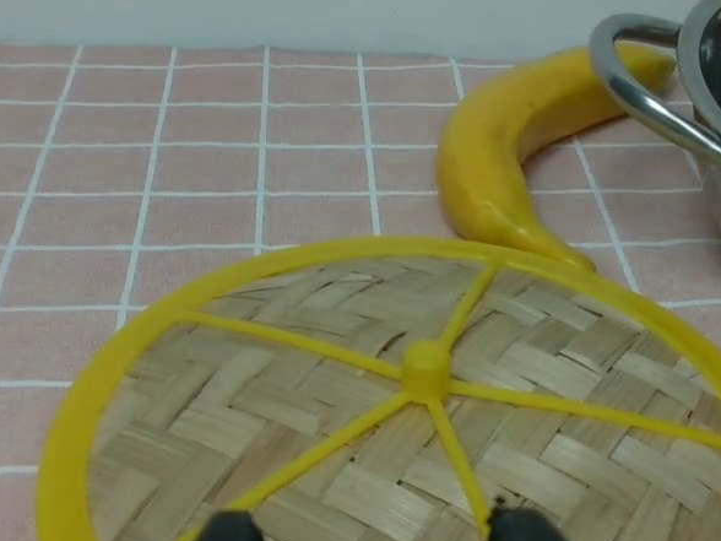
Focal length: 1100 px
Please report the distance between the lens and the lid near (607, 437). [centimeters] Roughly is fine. around 30 cm
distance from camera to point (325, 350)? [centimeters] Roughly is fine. around 33 cm
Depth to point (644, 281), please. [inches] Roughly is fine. around 16 in
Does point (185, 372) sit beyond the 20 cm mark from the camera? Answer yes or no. yes
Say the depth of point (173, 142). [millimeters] around 478 mm
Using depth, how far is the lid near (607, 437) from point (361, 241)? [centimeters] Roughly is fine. around 13 cm
